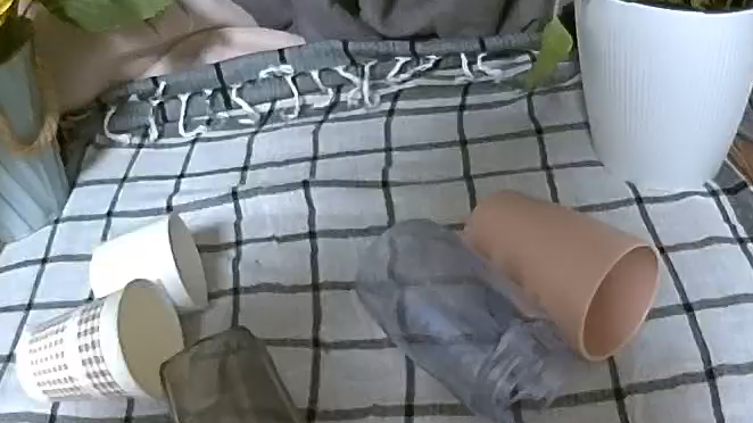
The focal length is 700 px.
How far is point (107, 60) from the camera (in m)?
0.59
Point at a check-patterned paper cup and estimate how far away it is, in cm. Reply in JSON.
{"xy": [96, 345], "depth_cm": 36.3}
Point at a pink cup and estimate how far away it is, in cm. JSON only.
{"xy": [564, 266], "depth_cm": 36.7}
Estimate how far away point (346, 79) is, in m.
0.61
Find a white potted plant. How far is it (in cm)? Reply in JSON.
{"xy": [667, 91], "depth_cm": 42.9}
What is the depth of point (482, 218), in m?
0.41
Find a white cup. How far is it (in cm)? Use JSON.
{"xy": [150, 257], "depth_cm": 41.3}
